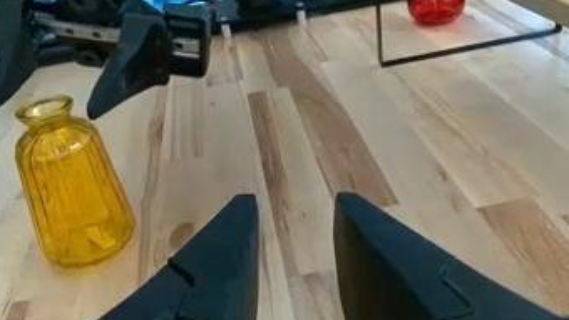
> I'm aiming for the yellow vase near column 76, row 196: left or right from here? Return JSON.
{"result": "left"}
> Camera distance of the yellow vase near column 76, row 196, in centimetres? Return JSON.
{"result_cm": 35.2}
